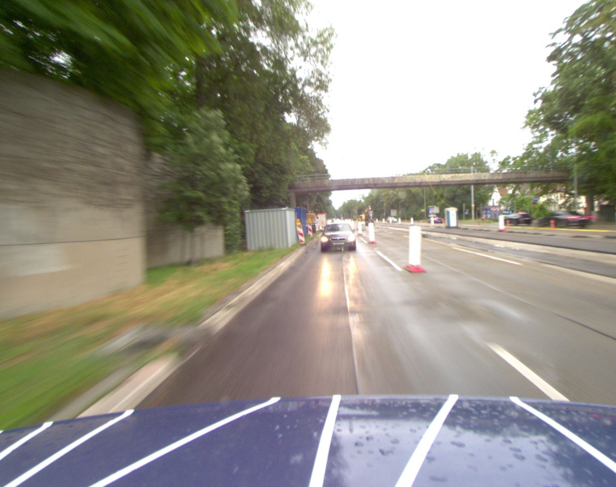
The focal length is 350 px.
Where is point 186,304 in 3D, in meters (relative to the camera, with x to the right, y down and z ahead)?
(-2.36, 1.18, 7.19)

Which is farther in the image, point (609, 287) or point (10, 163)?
point (609, 287)

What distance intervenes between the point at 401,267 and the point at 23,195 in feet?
34.4

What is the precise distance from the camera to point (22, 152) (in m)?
6.34

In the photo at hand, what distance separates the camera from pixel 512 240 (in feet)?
66.7

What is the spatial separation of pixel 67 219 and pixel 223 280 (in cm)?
372

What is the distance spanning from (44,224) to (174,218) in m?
4.80

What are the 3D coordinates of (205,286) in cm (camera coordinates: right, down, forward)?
(-241, 103, 864)

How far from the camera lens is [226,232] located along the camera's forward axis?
1540cm

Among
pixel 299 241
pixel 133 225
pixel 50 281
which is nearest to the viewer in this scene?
pixel 50 281

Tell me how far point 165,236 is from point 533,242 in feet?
59.7

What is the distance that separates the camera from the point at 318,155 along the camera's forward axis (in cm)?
6561

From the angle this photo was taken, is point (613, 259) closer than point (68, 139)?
No

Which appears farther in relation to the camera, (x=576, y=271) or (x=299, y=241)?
(x=299, y=241)

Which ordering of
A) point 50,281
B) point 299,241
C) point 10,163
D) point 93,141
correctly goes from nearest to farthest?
point 10,163, point 50,281, point 93,141, point 299,241

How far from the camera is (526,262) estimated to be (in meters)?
11.9

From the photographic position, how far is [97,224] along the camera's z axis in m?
7.44

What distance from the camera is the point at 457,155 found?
68606 mm

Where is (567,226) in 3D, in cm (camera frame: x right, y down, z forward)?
(2013, -129, 2494)

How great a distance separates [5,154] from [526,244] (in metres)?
20.3

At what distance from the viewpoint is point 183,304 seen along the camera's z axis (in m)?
7.14

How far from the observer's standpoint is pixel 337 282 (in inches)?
406

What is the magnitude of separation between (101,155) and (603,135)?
3855 centimetres
